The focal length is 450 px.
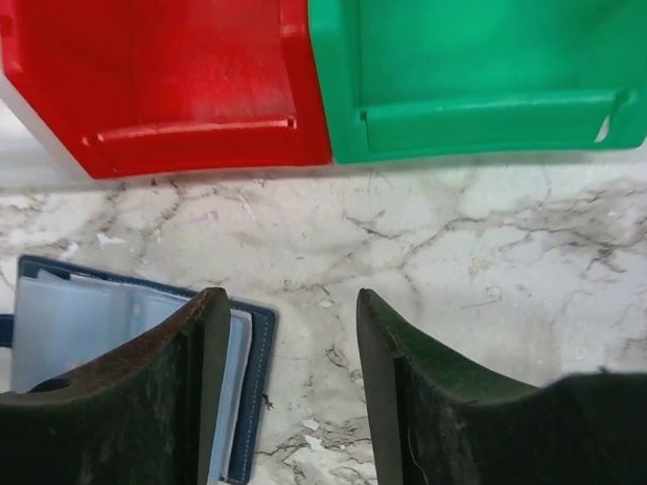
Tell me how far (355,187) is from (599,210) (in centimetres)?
11.2

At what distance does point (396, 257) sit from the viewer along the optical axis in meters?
0.228

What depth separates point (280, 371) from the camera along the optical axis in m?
0.245

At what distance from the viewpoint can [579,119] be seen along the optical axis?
17.2 centimetres

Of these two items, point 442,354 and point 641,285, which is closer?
point 442,354

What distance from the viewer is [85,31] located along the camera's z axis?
202 millimetres

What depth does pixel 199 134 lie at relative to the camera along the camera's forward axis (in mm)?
192

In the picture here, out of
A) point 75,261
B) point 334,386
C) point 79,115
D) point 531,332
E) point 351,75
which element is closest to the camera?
point 351,75

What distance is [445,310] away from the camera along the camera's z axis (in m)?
0.226

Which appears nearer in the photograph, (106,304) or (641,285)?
(641,285)

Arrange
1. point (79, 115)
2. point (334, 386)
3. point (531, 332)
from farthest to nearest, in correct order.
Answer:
point (334, 386) > point (531, 332) > point (79, 115)

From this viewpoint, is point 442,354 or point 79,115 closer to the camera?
point 442,354

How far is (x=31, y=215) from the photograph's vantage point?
263 mm

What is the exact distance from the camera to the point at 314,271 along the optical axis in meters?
0.236

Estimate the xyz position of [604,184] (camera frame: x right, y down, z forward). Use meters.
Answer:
(0.127, -0.026, 0.208)

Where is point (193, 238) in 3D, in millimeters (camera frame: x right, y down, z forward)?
(-71, -2, 246)

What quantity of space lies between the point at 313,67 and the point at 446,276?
12.1 cm

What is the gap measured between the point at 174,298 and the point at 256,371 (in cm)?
5.9

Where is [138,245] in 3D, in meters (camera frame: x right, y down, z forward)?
(-0.105, 0.001, 0.252)

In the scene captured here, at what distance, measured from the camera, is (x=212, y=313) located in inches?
4.86

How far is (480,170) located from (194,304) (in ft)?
0.497

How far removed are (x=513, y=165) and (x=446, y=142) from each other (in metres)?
0.049

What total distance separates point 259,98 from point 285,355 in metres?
0.135
